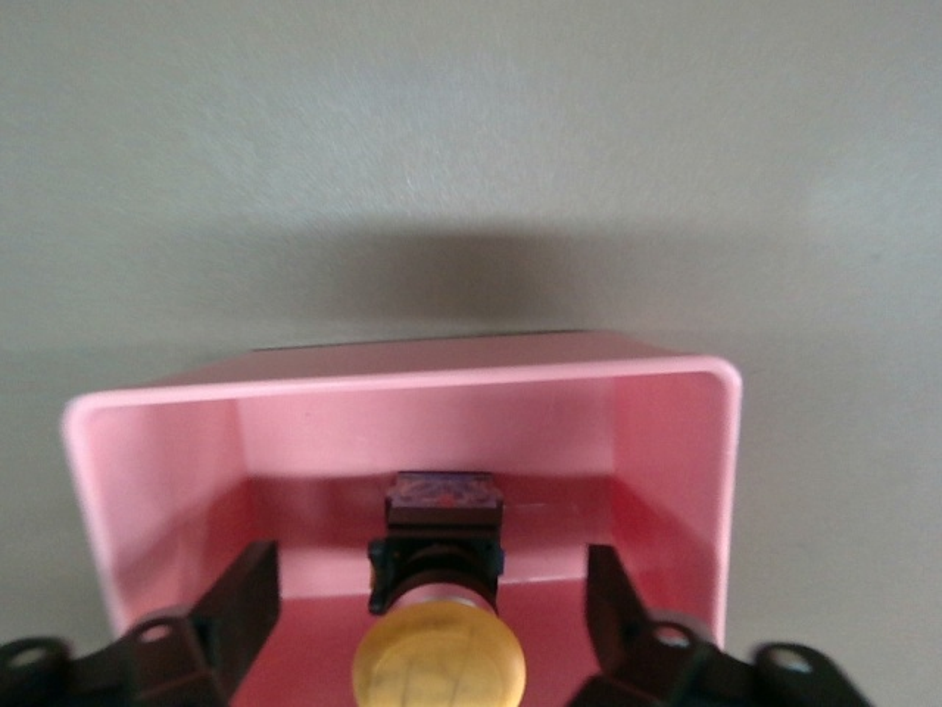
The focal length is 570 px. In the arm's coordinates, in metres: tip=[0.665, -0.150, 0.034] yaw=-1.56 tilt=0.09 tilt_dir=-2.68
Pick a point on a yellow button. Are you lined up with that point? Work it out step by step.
Yellow button: pixel (433, 654)
Going straight down, the gripper lands at: (437, 563)
Offset right in the image: about 0.000 m
Offset up in the image: about 0.008 m (measured parallel to the ground, though from here the point appears below the landing spot)
Image right, in the arm's axes = (cos(yaw), sin(yaw)) = (cos(-1.56), sin(-1.56)) = (0.011, -1.000)
Image up, in the arm's axes = (-sin(yaw), cos(yaw)) = (1.000, 0.011)
Move = offset right * image right + offset up * image up = 0.000 * (0.011, -1.000) + 0.008 * (1.000, 0.011) = (0.008, 0.000) m
Target = tip + move = (0.665, -0.150) + (0.008, 0.000) = (0.673, -0.150) m
Length of the move = sqrt(0.008^2 + 0.000^2) = 0.008 m
Lined up (within 0.02 m)? 0.008 < 0.02, so yes
